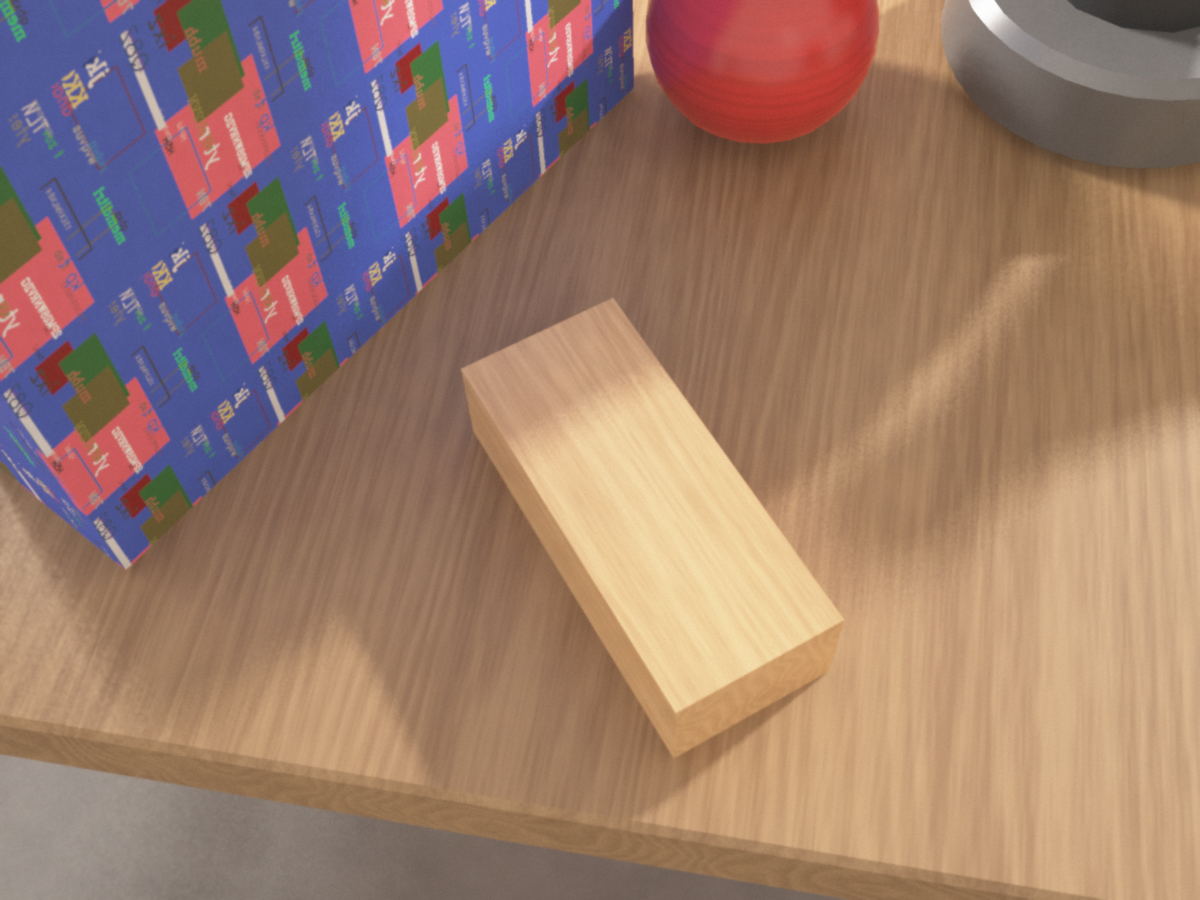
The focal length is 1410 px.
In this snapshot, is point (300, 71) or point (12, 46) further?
point (300, 71)

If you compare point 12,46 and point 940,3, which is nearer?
point 12,46

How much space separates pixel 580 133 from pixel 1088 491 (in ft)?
0.590

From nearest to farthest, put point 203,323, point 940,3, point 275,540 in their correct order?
point 203,323
point 275,540
point 940,3

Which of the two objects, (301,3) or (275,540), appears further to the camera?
(275,540)

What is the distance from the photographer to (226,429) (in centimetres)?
35.8

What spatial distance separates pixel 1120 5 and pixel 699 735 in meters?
0.234

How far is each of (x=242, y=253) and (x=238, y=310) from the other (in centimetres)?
1.6

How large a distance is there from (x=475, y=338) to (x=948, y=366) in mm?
129

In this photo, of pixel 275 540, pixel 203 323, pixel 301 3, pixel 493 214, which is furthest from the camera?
pixel 493 214

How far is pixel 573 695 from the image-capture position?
1.100 ft

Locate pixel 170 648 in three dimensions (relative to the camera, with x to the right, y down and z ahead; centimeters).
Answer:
(-10.5, 4.8, 34.5)

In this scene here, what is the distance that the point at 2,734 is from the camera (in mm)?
345

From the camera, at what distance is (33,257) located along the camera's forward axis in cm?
27.4

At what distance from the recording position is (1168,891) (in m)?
0.308

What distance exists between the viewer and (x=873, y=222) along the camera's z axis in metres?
0.408

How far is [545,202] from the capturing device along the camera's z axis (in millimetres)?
415

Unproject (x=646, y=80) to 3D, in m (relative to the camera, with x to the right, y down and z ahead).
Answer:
(0.014, -0.115, 0.440)

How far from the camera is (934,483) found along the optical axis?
0.362 metres

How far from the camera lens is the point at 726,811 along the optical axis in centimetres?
32.0

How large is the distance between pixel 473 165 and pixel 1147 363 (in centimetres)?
19.0

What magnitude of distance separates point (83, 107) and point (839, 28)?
0.671 ft

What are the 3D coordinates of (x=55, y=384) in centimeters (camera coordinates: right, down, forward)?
(-11.5, -1.4, 29.8)
